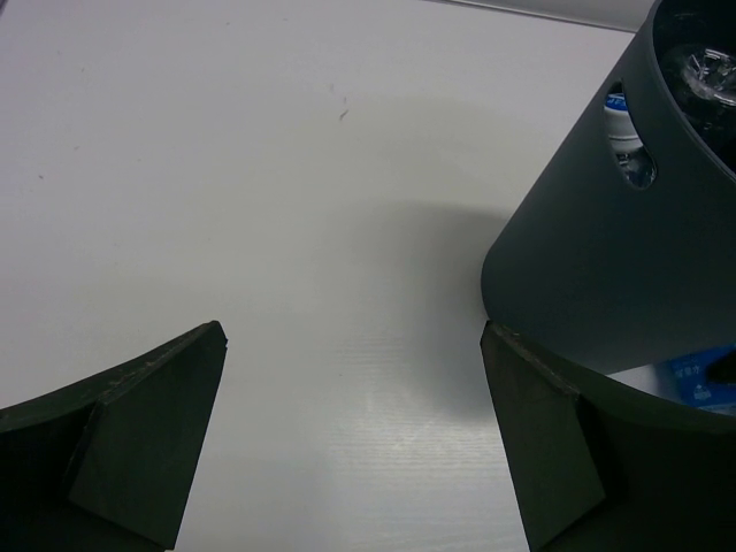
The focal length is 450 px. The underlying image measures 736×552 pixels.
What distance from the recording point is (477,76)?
52.8 cm

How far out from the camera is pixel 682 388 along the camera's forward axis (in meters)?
0.364

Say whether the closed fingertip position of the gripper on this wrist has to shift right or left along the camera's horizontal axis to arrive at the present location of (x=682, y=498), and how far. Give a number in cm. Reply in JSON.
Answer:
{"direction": "right", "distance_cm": 4.7}

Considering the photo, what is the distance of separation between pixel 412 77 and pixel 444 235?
8.16 inches

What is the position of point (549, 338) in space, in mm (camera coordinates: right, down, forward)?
(134, 47, 341)

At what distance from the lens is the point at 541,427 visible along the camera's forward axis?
101 mm

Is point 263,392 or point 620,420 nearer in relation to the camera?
point 620,420

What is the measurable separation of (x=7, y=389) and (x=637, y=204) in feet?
1.339

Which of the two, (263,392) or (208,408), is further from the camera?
(263,392)

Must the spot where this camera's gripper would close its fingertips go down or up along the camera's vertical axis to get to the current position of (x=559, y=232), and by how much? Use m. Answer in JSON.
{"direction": "up", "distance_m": 0.046}

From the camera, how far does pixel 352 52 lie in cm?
51.3

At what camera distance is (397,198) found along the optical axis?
433 mm

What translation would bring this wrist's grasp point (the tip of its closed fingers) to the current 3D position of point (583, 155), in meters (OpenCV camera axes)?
(0.123, -0.085, 0.098)

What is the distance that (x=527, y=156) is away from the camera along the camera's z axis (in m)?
0.482

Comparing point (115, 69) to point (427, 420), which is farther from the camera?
point (115, 69)

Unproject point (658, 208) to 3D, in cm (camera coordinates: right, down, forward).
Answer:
(13.1, -3.1, 20.4)

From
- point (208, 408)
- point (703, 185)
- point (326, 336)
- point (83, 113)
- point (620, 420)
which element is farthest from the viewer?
point (83, 113)

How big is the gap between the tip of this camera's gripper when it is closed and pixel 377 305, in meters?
0.233

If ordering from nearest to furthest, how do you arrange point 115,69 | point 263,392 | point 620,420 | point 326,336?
point 620,420 → point 263,392 → point 326,336 → point 115,69

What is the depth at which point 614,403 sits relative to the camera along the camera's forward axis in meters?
0.079

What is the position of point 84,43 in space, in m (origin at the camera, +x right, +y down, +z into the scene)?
(-0.294, -0.238, 0.455)

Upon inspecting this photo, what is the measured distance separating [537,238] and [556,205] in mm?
32

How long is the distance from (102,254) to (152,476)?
1.038 ft

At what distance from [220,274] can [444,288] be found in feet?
0.628

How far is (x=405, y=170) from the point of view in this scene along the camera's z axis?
1.472 feet

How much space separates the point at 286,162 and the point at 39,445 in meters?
0.388

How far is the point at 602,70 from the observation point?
1.872ft
